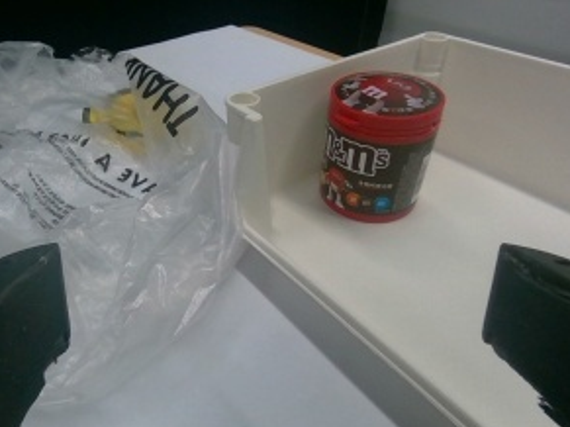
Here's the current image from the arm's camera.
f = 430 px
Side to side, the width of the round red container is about 5.6 cm.
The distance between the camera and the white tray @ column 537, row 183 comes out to 28.6 cm.
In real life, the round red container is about 9.0 cm long.
